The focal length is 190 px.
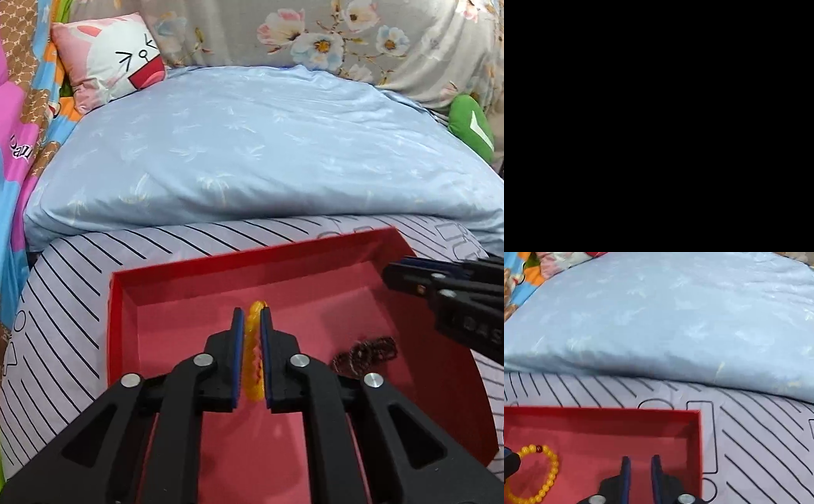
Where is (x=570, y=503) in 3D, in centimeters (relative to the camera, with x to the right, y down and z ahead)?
(-8.2, 11.4, 13.9)

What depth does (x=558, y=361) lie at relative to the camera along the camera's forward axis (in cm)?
25.0

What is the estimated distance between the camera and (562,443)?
182 mm

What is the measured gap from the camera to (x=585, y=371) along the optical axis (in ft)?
0.812

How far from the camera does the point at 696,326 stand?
249 mm

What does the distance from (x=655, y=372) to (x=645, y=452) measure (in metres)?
0.093

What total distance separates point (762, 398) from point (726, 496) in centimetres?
12.0

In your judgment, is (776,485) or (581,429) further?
(581,429)

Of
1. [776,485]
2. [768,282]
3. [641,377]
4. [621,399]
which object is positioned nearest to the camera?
[776,485]

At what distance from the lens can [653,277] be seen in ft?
1.266

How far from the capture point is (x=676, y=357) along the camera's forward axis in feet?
0.716

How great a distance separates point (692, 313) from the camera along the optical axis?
0.891ft

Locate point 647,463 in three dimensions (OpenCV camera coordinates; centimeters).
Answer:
(-1.0, 7.8, 16.5)

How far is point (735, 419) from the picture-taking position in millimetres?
189

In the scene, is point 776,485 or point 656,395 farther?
point 656,395

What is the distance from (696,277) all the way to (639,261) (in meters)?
0.228

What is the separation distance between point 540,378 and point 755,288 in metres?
0.439

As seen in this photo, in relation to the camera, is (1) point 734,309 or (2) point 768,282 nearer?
(1) point 734,309

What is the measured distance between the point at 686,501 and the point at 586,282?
1.640 ft

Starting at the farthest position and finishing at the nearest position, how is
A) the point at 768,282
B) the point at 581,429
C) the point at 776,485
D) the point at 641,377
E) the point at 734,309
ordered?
the point at 768,282, the point at 734,309, the point at 641,377, the point at 581,429, the point at 776,485

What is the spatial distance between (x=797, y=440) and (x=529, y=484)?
301mm

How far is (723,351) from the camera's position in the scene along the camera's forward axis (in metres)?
0.216

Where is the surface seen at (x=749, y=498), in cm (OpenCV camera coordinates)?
(8.5, 10.1, 13.5)
